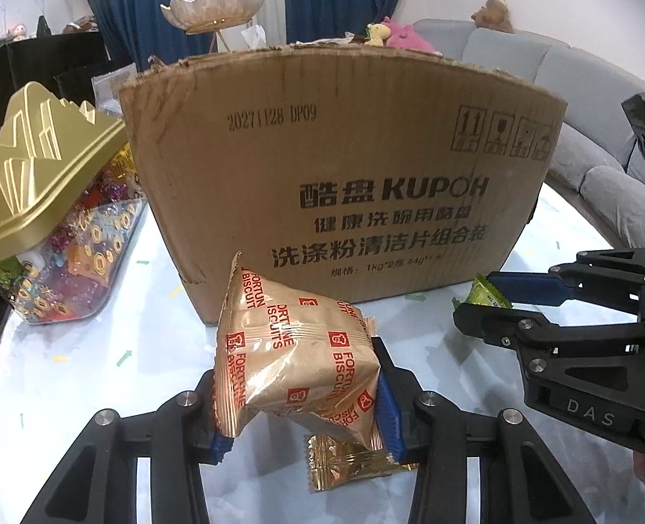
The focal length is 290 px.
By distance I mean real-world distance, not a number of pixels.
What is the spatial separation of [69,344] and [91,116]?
0.217 meters

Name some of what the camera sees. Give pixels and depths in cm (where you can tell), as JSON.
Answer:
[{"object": "gold mountain-shaped lid", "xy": [43, 186]}, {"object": "grey sofa", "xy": [594, 106]}, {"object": "white lotus-shaped dish", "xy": [212, 7]}, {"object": "gold-wrapped sweet", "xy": [354, 462], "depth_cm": 11.5}, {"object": "KUPOH cardboard box", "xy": [349, 176], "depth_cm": 12.2}]

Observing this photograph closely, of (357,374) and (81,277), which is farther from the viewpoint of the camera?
(81,277)

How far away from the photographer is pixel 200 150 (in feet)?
0.321

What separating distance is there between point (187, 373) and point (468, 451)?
15.5 cm

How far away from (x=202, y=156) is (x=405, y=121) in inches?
3.25

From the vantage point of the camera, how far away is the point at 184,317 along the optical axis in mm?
183

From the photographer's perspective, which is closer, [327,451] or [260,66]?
[260,66]

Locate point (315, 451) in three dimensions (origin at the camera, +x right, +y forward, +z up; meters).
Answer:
(-0.003, 0.121, -0.093)

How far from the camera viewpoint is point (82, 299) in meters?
0.170

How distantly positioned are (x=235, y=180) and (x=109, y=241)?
7.05 inches

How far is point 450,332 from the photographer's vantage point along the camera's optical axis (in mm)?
177

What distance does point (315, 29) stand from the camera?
193.1cm

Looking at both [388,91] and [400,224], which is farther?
[400,224]

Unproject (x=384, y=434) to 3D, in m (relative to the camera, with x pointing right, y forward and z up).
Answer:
(0.020, 0.078, -0.054)

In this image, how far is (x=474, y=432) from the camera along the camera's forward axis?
0.211 feet

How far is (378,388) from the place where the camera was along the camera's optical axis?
3.64 inches

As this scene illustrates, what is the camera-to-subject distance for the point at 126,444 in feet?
0.185
